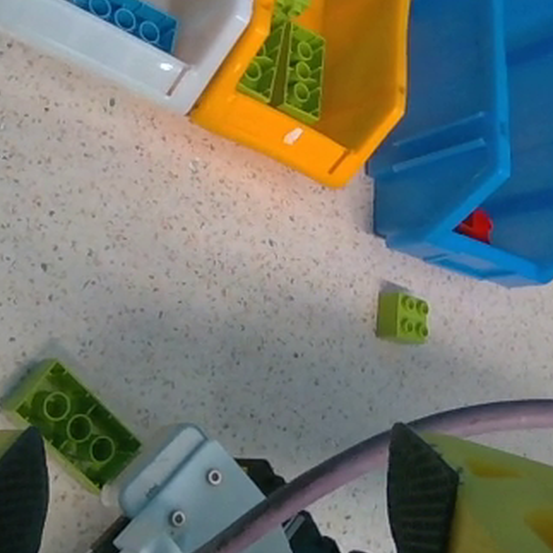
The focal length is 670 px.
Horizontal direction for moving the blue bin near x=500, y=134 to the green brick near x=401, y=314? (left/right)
Left.
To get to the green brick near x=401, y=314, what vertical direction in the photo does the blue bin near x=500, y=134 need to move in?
Down.
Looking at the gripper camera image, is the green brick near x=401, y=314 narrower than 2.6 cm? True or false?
False.
